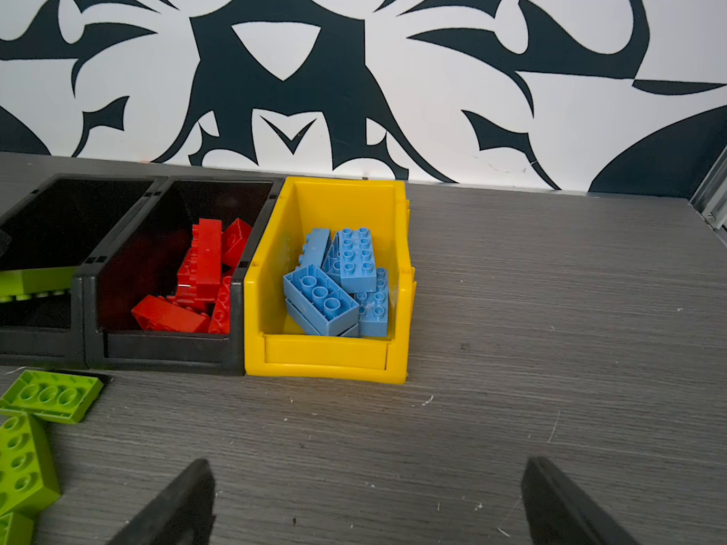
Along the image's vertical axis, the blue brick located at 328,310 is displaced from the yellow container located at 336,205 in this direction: down.
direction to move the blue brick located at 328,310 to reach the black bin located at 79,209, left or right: left
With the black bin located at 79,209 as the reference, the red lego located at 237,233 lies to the right in the picture.
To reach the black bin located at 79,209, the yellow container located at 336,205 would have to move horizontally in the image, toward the left.
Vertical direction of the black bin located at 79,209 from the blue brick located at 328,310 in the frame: up
